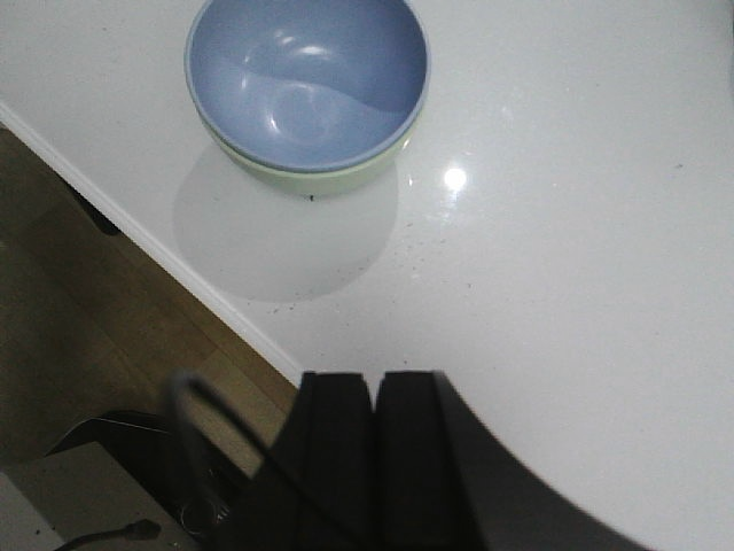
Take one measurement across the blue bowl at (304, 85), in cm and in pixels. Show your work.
True span ≈ 12.7 cm
Opposite edges: (189, 86), (426, 86)
Span in the image = 426 - 189 = 237 px
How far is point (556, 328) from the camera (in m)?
0.328
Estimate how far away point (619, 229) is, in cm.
35.5
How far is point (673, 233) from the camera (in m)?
0.354
